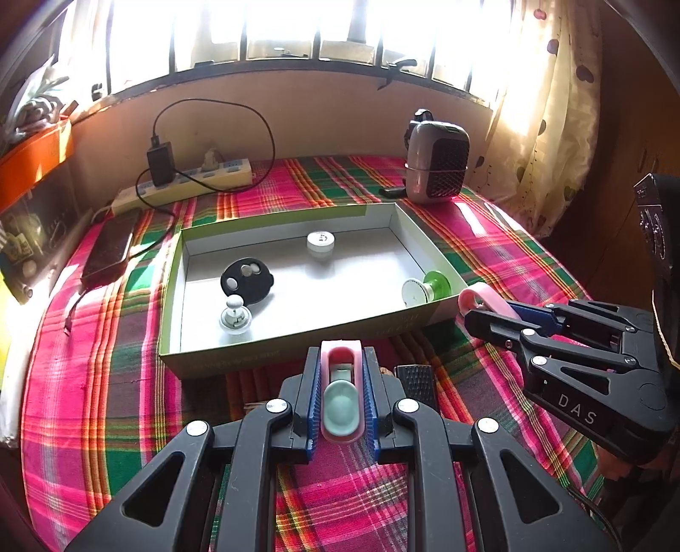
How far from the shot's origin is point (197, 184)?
345 millimetres

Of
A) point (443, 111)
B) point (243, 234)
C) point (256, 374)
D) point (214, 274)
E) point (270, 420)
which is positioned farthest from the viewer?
point (443, 111)

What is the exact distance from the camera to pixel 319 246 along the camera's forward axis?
246mm

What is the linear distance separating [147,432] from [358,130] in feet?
1.988

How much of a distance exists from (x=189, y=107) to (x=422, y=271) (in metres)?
0.488

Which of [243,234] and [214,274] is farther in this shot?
[243,234]

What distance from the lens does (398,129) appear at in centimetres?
51.8

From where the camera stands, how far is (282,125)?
1.436 feet

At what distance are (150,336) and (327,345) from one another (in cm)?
17.1

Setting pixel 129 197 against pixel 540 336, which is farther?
pixel 129 197

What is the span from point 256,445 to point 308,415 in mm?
20

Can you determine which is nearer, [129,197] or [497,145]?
[129,197]

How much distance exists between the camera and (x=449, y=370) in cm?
18.6

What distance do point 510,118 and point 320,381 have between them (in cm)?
83.6

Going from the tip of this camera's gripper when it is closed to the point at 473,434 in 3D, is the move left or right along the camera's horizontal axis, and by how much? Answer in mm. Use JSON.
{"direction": "right", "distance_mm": 40}

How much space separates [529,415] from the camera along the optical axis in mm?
155

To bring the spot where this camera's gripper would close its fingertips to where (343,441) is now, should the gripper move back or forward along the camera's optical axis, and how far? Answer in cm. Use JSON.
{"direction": "back", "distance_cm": 4.2}

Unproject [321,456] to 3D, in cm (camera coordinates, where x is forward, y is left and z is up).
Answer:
(13.7, 1.1, -10.3)

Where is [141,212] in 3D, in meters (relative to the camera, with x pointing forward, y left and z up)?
(0.310, 0.310, 0.118)

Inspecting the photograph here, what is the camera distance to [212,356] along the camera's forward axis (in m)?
0.148

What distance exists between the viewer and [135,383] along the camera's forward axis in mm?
147

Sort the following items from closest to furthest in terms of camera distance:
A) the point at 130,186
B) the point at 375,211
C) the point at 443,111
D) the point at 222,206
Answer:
the point at 375,211, the point at 222,206, the point at 130,186, the point at 443,111

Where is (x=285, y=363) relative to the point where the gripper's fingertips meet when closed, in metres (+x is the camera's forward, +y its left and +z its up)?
(0.049, 0.039, -0.019)

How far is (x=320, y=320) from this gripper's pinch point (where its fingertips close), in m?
0.081

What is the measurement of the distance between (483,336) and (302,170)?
16.67 inches

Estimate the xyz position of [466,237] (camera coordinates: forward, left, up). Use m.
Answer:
(0.330, -0.177, 0.070)

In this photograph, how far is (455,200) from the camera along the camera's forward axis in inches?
16.75
